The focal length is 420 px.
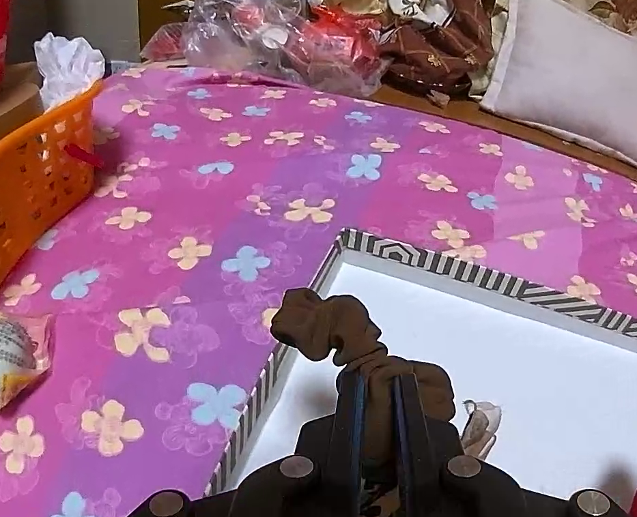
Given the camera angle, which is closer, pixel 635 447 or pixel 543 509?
pixel 543 509

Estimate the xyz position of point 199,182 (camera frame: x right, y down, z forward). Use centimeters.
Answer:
(-12.4, -7.9, 42.1)

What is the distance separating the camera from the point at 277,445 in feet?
0.74

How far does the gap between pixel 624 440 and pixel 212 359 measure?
0.30m

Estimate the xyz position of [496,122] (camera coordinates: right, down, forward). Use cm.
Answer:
(32.9, -26.4, 71.7)

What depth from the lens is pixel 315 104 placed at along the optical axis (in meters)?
0.60

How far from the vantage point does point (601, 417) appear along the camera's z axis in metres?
0.24

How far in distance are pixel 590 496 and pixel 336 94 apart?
0.65 meters

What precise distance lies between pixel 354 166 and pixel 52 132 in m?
0.31

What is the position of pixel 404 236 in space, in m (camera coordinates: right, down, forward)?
(0.078, -0.021, 0.376)

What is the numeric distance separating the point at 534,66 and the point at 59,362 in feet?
2.94

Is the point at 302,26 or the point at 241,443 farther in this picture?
the point at 302,26

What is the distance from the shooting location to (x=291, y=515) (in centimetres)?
6.6

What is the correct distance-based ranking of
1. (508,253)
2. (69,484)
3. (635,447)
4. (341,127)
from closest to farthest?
(69,484), (635,447), (508,253), (341,127)

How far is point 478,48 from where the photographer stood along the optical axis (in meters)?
0.72

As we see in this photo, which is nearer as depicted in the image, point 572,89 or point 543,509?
point 543,509

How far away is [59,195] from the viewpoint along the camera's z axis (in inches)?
14.14

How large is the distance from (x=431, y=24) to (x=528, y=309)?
0.65m

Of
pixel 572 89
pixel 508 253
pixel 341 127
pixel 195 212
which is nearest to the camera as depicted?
pixel 508 253

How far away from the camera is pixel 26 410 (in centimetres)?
22.5

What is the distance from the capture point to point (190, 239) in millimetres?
361

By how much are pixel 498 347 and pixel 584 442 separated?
3.77 inches

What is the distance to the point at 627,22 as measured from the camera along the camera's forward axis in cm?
67.4
